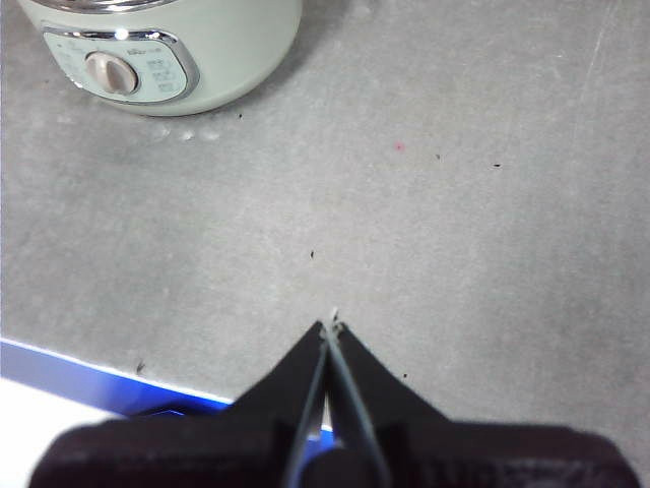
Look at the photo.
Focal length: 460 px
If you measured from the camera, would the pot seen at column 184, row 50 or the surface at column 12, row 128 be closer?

pot seen at column 184, row 50

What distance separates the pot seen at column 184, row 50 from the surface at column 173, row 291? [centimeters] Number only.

19.2

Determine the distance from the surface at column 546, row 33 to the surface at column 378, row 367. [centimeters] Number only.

48.7

